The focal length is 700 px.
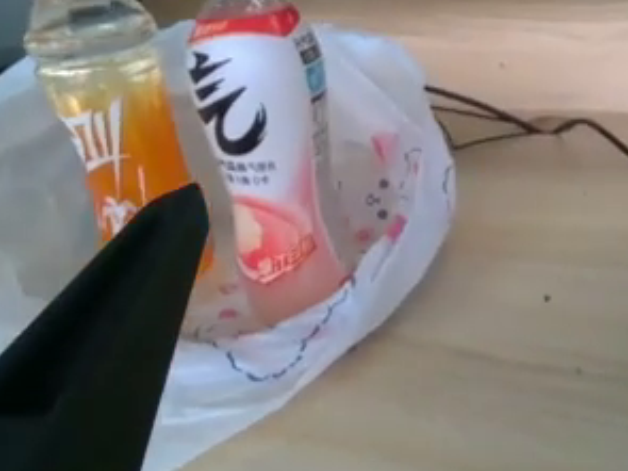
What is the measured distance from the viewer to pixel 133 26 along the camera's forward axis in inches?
15.35

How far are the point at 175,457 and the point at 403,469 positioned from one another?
0.335 feet

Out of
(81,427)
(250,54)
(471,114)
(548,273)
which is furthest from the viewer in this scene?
(471,114)

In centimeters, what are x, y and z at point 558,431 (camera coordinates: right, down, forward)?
(11.1, 9.0, 30.4)

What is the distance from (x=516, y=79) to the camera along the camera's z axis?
25.75 inches

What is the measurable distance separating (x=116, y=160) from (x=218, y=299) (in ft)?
0.347

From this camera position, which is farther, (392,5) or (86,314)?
(392,5)

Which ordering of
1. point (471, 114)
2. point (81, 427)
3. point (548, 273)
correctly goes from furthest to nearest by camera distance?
1. point (471, 114)
2. point (548, 273)
3. point (81, 427)

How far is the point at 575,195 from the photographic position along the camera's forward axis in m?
0.490

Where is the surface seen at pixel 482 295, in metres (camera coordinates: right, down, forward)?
(0.100, 0.036, 0.403)

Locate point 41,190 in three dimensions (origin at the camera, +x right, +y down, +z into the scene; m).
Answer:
(-0.174, -0.029, 0.489)

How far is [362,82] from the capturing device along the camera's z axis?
1.530ft

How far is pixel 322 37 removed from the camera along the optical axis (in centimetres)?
48.0

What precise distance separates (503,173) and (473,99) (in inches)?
6.55

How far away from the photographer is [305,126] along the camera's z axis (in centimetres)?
34.7

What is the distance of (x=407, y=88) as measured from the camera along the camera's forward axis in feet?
1.451

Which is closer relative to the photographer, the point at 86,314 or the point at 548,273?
the point at 86,314

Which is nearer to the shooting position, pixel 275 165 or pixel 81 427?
pixel 81 427

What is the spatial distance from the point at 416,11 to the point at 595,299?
15.20 inches

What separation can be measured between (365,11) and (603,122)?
25.7 centimetres

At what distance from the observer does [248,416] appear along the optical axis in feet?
1.098

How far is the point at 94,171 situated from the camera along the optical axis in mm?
408

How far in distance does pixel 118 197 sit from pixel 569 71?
42.8 centimetres
